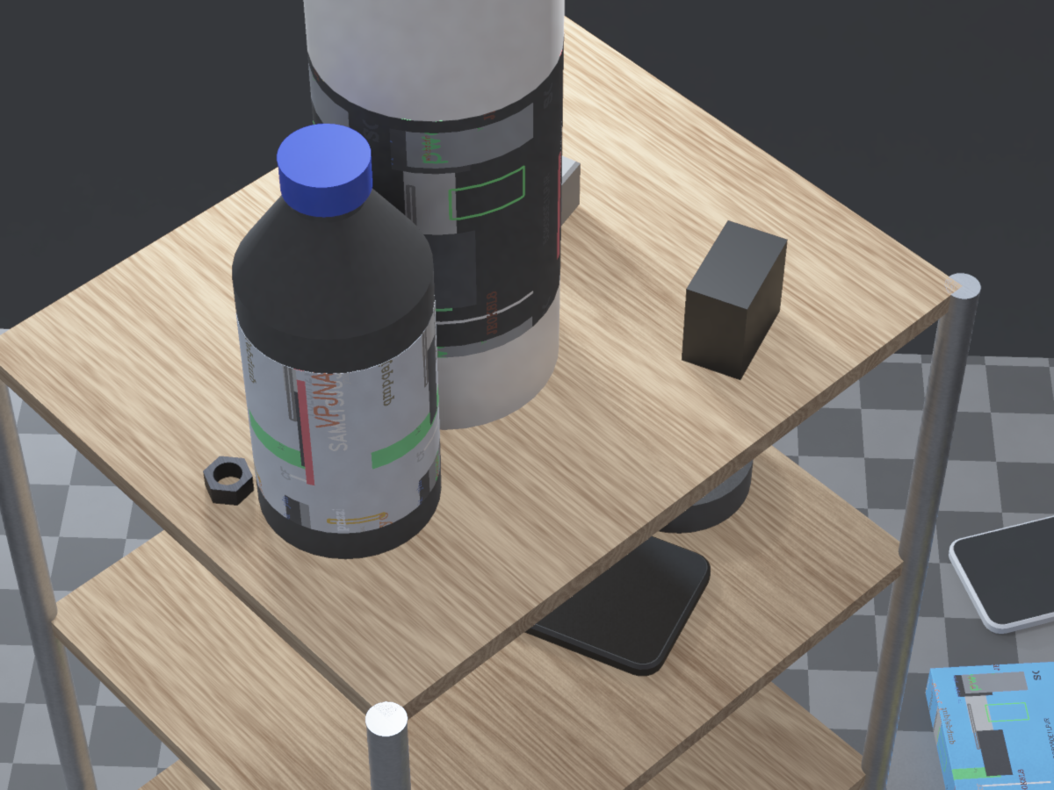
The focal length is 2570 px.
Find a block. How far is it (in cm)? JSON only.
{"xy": [733, 299], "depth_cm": 95.5}
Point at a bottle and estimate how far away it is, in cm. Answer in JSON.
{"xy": [339, 355], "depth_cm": 84.3}
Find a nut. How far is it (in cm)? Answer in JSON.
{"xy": [228, 470], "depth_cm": 94.6}
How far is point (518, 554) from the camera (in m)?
0.925
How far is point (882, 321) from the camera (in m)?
1.002
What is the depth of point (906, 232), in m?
2.892
